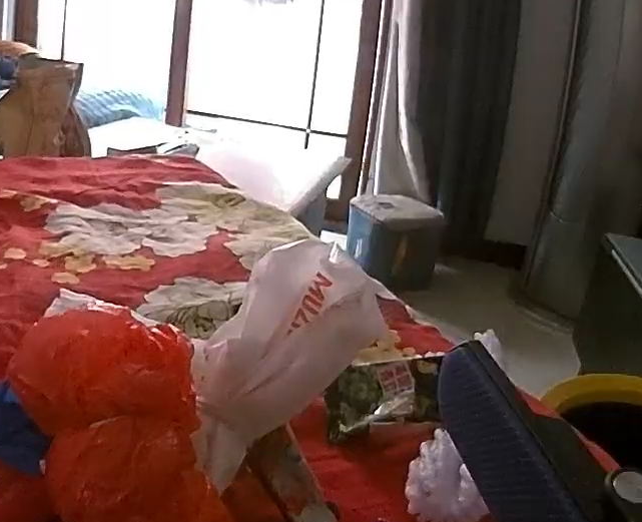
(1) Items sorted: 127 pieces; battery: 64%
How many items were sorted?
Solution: 127 pieces
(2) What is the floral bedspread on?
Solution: a bed
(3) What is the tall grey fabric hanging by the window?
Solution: a curtain
(4) I want to know how far the dark snack wrapper near column 378, row 393 is from the camera. Answer in m.
Solution: 0.35 meters
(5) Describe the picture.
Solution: A bedroom with plastic bags and a dark green packet on a red floral bedspread, in front of bright windows and grey curtains.
(6) Depth to pixel column 591, row 305, please. Answer in m.
Solution: 1.41 meters
